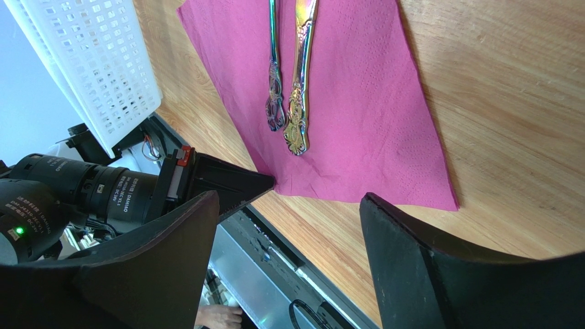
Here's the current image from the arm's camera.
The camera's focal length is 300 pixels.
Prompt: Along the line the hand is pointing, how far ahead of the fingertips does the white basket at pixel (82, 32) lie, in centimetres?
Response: ~21.7cm

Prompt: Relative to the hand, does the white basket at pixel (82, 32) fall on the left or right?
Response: left

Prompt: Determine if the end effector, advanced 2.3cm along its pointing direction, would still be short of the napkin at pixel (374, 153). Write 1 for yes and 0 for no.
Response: 1

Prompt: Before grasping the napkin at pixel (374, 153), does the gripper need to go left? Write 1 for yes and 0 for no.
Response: 0

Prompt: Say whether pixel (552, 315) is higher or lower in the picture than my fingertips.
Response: lower

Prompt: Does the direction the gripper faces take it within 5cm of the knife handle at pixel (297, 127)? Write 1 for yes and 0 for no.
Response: 1

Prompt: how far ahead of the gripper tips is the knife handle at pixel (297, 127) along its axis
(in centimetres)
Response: ~8.4cm

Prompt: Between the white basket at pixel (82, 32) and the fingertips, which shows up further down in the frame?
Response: the fingertips

